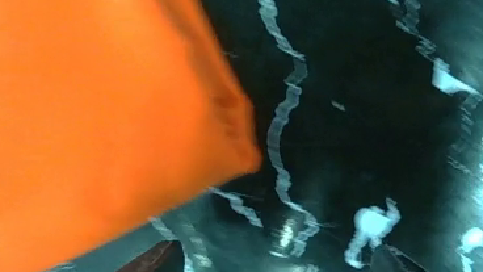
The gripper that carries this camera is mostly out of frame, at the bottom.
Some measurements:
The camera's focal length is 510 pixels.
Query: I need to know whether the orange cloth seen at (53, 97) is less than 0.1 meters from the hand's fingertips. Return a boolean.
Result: true
